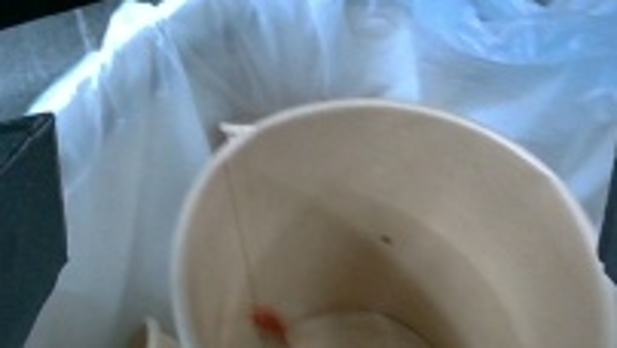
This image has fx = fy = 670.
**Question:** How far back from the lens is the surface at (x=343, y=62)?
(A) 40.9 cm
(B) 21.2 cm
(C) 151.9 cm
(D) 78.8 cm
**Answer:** B

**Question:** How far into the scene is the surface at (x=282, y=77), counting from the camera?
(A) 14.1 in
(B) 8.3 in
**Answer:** B

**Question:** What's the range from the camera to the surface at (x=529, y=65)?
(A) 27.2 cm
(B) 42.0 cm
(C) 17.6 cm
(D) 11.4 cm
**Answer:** C

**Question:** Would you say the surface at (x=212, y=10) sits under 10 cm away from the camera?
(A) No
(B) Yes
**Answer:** A

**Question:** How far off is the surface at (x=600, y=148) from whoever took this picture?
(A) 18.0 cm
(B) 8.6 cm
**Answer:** A

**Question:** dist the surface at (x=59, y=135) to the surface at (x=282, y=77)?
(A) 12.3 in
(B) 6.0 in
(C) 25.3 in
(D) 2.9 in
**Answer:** D

